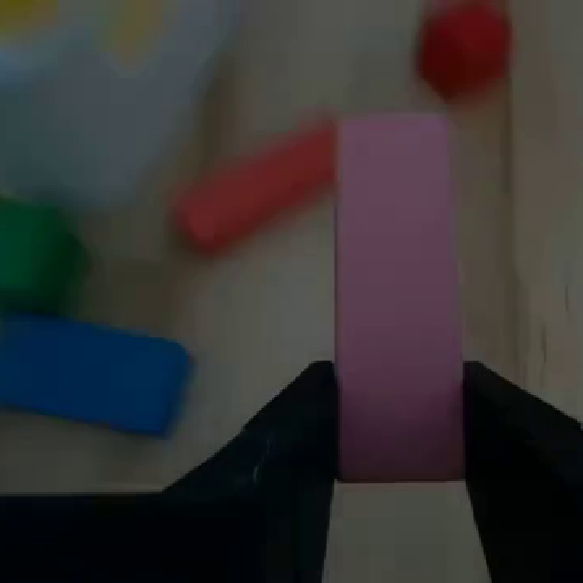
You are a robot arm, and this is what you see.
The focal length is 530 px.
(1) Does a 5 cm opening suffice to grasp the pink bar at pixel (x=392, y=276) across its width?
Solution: Yes
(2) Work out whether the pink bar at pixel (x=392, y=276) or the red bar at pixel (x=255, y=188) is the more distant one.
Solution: The red bar
